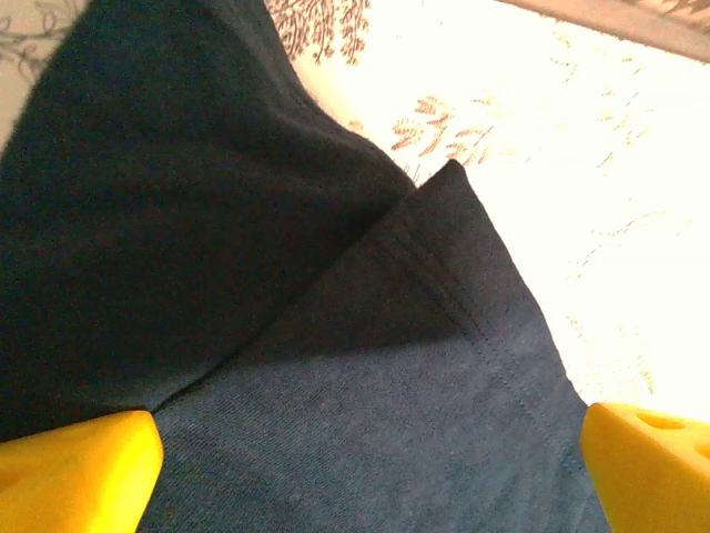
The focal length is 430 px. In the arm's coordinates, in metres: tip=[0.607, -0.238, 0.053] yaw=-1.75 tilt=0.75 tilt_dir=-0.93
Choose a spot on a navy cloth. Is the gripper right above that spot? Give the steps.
Navy cloth: pixel (225, 267)
Going straight down, the gripper lands at: (318, 403)
Offset right in the picture ≈ -0.025 m
Offset up in the picture ≈ 0.035 m
Picture right, in the arm's axes = (cos(yaw), sin(yaw)) = (cos(-1.75), sin(-1.75)) = (-0.178, -0.984)
Picture up, in the arm's axes = (-sin(yaw), cos(yaw)) = (0.984, -0.178)
Move = offset right · picture right + offset up · picture up = -0.025 · (-0.178, -0.984) + 0.035 · (0.984, -0.178) = (0.039, 0.018) m
Target = tip + move = (0.607, -0.238) + (0.039, 0.018) = (0.646, -0.220) m
Length of the move = √(0.039² + 0.018²) = 0.043 m
Lined up (within 0.02 m)? 0.043 ≥ 0.02, so no
